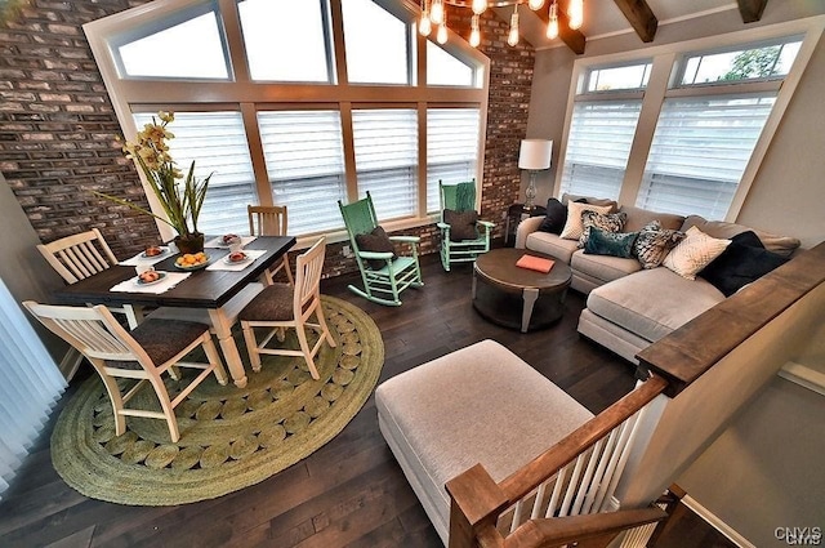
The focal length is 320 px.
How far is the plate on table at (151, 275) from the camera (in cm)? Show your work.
Edges: (136, 279), (166, 276)
True size ≈ 19.2 cm
Size in pixels = √((166 − 136)² + (279 − 276)²) = 30 px
Distance = focal length × true size ÷ size in pixels = 320 × 19.2 ÷ 30 = 204.8 cm
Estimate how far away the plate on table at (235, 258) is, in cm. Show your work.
Edges: (225, 261), (248, 256)
True size ≈ 17.0 cm
Size in pixels = √((248 − 225)² + (261 − 256)²) = 24 px
Distance = focal length × true size ÷ size in pixels = 320 × 17.0 ÷ 24 = 226.7 cm
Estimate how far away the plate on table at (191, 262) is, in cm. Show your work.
Edges: (174, 264), (208, 259)
True size ≈ 23.8 cm
Size in pixels = √((208 − 174)² + (264 − 259)²) = 34 px
Distance = focal length × true size ÷ size in pixels = 320 × 23.8 ÷ 34 = 224.0 cm
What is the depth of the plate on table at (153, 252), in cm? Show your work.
Edges: (140, 254), (169, 249)
True size ≈ 22.5 cm
Size in pixels = √((169 − 140)² + (254 − 249)²) = 29 px
Distance = focal length × true size ÷ size in pixels = 320 × 22.5 ÷ 29 = 248.3 cm
